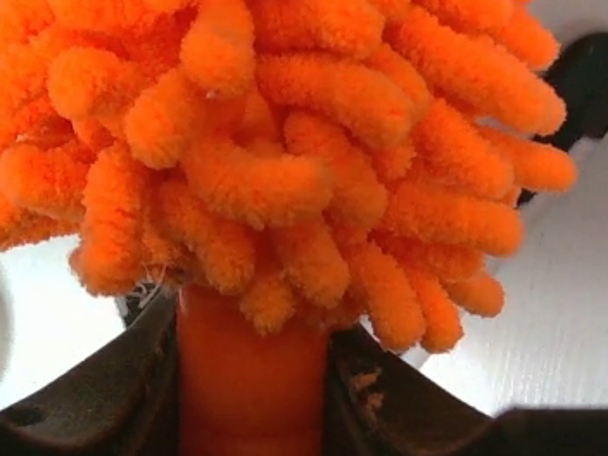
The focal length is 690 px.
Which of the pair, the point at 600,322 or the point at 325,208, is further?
the point at 600,322

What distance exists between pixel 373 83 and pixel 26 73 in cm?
4.5

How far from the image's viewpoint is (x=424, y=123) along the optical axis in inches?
3.86

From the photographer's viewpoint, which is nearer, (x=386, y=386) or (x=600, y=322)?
(x=386, y=386)

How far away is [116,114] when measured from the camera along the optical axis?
8.4 centimetres

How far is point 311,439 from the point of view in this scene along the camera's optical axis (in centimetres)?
11.1

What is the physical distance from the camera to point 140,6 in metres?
0.083

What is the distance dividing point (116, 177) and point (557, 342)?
0.678 feet

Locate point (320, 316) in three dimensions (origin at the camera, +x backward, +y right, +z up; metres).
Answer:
(-0.108, 0.002, -0.014)

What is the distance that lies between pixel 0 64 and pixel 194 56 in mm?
28

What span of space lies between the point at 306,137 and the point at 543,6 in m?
0.174

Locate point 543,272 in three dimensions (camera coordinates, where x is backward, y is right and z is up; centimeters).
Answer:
(-24.7, 8.4, -1.5)

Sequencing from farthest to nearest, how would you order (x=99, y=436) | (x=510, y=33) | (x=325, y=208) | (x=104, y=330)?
(x=104, y=330) > (x=510, y=33) > (x=325, y=208) > (x=99, y=436)

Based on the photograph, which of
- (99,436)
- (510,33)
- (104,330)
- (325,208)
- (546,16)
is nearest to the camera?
(99,436)

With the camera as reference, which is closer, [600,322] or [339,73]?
[339,73]

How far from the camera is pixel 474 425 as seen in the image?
0.079 meters

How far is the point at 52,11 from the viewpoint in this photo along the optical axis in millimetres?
82

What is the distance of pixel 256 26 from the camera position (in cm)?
8.8

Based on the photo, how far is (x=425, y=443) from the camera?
0.072m

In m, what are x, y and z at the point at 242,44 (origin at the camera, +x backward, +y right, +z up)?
(-0.082, -0.007, 0.022)

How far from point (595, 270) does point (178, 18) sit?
8.05 inches

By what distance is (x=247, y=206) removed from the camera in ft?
0.280

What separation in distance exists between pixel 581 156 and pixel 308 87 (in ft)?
0.577
